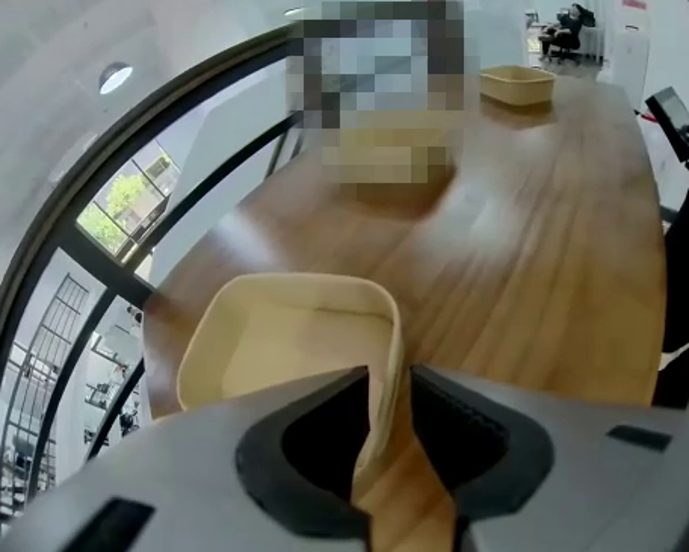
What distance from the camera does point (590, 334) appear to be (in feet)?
0.30

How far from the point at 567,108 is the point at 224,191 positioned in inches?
83.95

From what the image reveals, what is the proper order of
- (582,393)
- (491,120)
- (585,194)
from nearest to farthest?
(582,393) < (585,194) < (491,120)

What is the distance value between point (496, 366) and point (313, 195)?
31.3 centimetres

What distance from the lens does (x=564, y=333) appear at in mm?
102

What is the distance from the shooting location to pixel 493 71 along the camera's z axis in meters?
0.32

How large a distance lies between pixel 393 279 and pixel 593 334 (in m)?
0.15

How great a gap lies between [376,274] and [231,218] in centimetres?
35.0

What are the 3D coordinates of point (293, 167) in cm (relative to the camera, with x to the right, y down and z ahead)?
(-11.1, -22.3, 44.6)

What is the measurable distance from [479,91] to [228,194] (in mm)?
1960

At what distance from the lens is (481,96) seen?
1.097ft

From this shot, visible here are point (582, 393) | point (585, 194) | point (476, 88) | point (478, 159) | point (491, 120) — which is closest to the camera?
point (582, 393)

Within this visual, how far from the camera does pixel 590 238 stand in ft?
0.38

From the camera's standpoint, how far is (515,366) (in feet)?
0.36

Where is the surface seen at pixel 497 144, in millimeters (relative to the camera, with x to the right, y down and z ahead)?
(196, -173, 226)

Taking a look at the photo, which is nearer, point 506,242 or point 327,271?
point 506,242

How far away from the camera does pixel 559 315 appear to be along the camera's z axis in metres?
0.11

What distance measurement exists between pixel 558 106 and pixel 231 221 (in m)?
0.63

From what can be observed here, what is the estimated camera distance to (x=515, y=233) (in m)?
0.15

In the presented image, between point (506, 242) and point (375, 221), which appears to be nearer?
point (506, 242)

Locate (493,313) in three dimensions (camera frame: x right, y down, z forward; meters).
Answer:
(0.099, 0.028, 0.134)

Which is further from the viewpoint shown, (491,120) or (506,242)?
(491,120)

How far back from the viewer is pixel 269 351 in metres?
0.19
